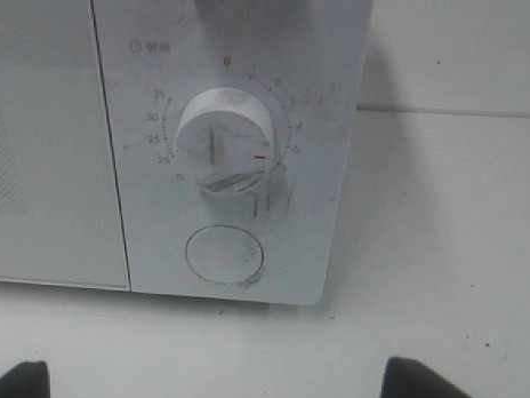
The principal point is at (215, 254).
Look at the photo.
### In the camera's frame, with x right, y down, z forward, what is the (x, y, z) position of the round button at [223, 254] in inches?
(0.2, 0.0, 10.2)

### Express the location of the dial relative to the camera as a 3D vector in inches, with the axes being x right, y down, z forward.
(0.2, -1.6, 7.9)

